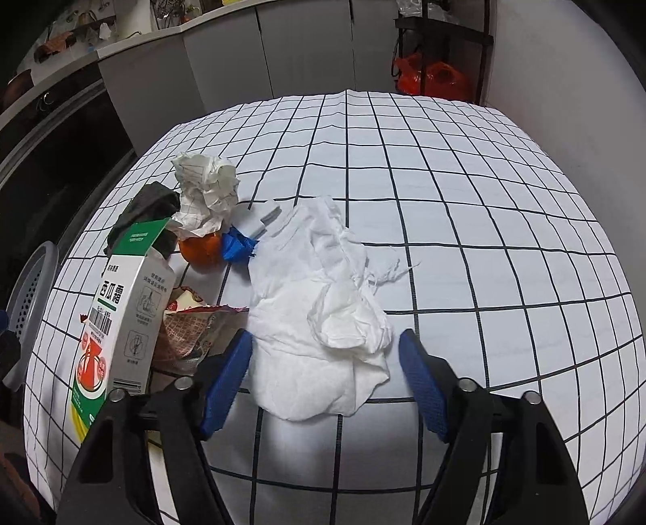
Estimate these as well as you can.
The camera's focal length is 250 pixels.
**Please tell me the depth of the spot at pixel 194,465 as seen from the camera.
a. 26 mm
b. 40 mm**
b

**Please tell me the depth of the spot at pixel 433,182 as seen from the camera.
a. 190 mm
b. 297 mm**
a

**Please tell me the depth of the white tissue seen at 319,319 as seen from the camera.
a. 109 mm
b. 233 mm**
a

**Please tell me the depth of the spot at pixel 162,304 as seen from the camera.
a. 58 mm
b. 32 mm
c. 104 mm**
c

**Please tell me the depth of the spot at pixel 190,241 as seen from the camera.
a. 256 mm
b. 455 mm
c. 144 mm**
c

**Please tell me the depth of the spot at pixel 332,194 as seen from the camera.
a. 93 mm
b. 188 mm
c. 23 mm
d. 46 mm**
b

